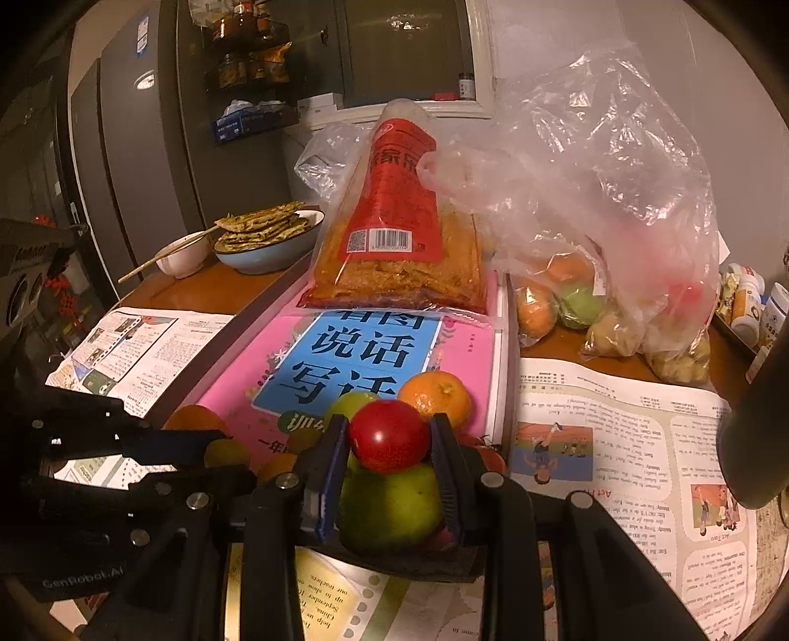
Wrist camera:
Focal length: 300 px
> Let me know the depth of the plastic bag @ x=393, y=248. In m, please. Digits only.
0.25
> How wide does the red tomato @ x=390, y=437 measure? In m, please. Digits only.
0.03
> Which object has the greater depth, the newspaper @ x=636, y=444 or the red tomato @ x=390, y=437?
newspaper
> how far is it the newspaper @ x=636, y=444 to the plastic bag @ x=393, y=248
In m, please. Digits only.
0.25
